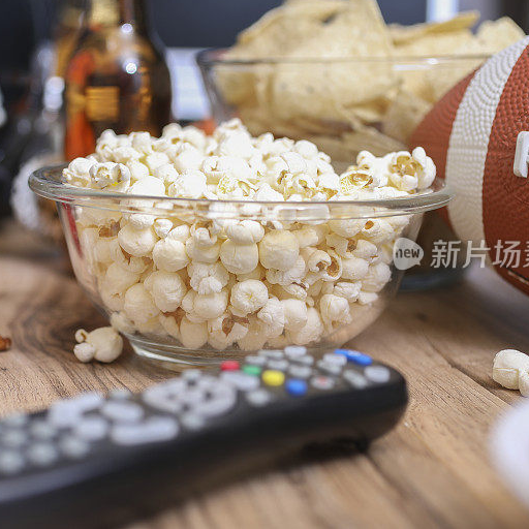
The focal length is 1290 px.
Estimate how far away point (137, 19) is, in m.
0.734
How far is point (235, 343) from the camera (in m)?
0.553
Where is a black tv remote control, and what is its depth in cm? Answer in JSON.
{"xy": [130, 445], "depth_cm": 43.4}
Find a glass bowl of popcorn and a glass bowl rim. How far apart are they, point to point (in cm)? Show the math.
Glass bowl of popcorn: pixel (238, 237), depth ≈ 51.5 cm
Glass bowl rim: pixel (217, 208), depth ≈ 51.4 cm
Gap across the image ≈ 1.4 cm
Depth gap = 51.5 − 51.4 = 0.1 cm
Straight-line distance = √(gap across the image² + depth gap²) = √(1.4² + 0.1²) = 1.4 cm
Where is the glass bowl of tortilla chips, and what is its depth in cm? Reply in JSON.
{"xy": [332, 96], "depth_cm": 70.1}
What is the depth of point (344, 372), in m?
0.488
